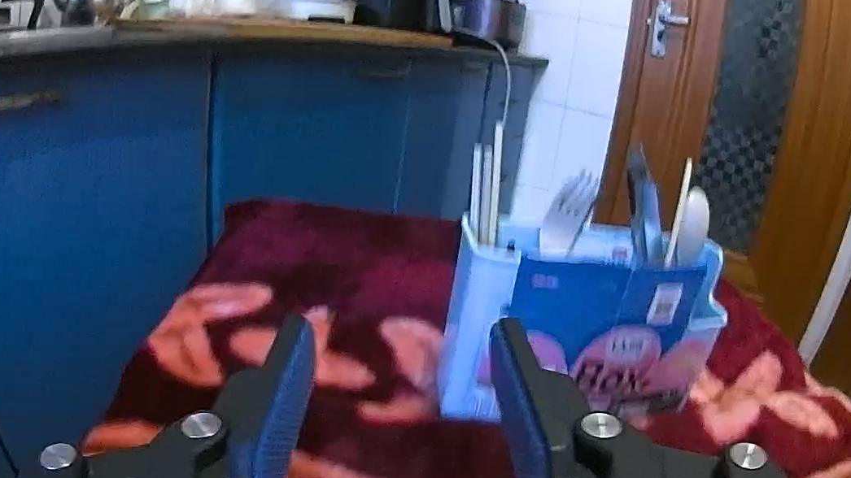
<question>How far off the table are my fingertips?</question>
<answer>14.3 centimetres</answer>
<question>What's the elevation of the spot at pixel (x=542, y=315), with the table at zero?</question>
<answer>7.9 centimetres</answer>
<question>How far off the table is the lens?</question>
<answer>21.9 centimetres</answer>
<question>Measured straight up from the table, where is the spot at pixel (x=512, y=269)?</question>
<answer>10.3 centimetres</answer>
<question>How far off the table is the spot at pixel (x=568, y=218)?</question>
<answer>11.5 centimetres</answer>
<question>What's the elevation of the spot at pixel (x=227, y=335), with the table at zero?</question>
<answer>0.0 centimetres</answer>
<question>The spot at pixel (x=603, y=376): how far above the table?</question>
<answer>4.0 centimetres</answer>
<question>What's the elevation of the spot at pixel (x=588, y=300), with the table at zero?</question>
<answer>9.2 centimetres</answer>
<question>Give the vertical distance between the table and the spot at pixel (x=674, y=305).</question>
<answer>9.0 centimetres</answer>
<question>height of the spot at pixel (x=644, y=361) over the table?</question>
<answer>5.2 centimetres</answer>
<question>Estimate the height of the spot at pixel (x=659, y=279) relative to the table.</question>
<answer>10.7 centimetres</answer>
